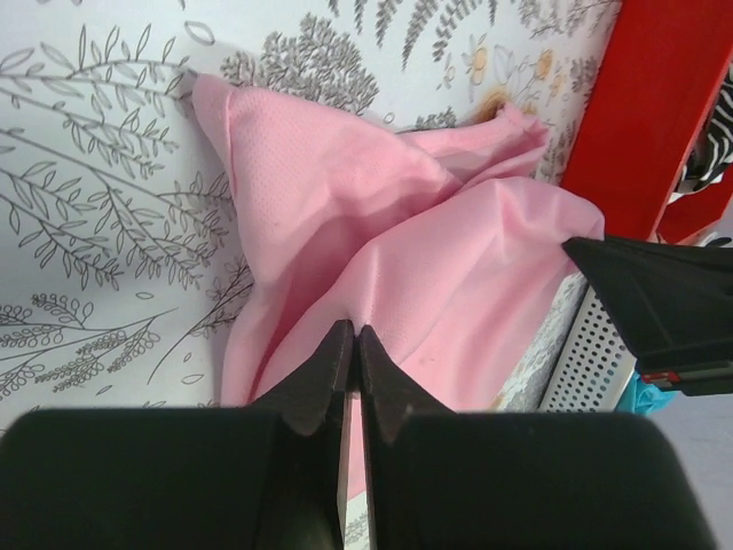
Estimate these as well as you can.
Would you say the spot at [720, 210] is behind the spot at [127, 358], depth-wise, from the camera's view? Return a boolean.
true
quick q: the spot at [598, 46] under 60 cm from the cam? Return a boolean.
true
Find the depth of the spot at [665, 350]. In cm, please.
That's 25 cm.
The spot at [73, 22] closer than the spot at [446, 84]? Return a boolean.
true
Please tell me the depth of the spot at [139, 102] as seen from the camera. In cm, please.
The depth is 13 cm.
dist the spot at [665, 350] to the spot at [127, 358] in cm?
Straight line: 27 cm.
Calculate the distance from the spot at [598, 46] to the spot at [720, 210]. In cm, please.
roughly 44 cm
